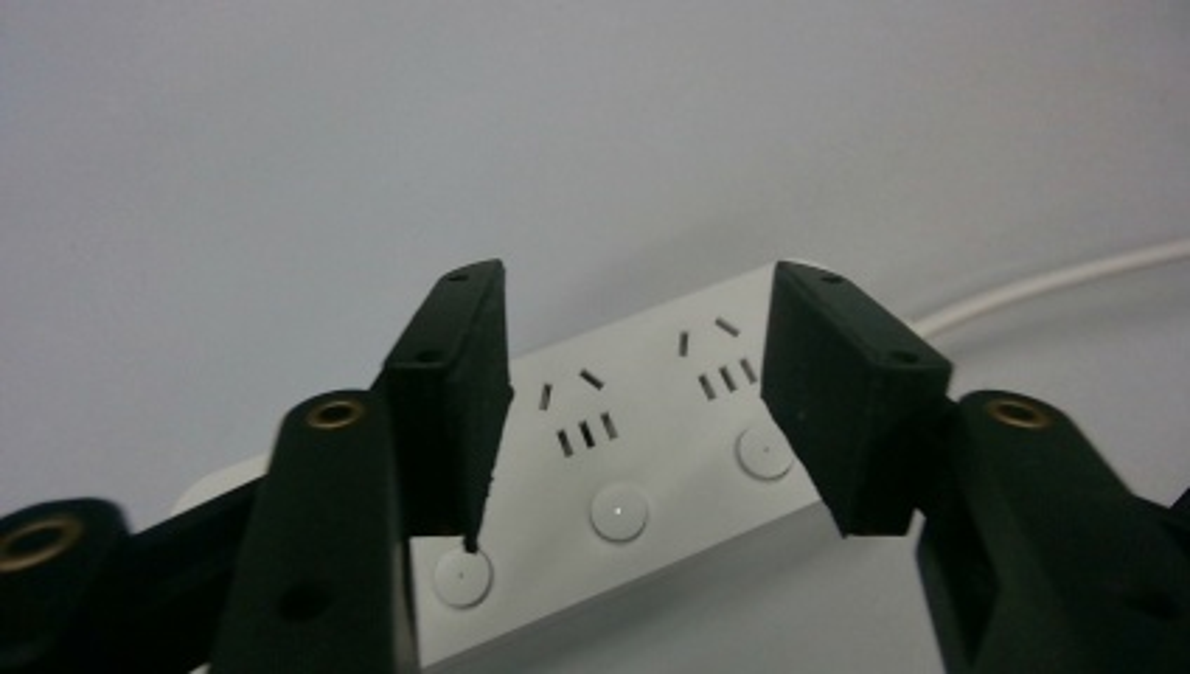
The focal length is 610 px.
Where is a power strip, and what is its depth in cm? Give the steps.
Position in the image: (646, 467)
Edge pixels: (547, 349), (642, 574)
Size in pixels = sqrt((642 - 547)**2 + (574 - 349)**2) = 244 px
Actual size ~ 6.7 cm
Distance from the camera = focal length * actual size / size in pixels = 610 * 6.7 / 244 = 16.8 cm
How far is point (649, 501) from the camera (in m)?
0.160
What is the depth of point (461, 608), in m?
0.151
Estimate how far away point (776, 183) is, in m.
0.237
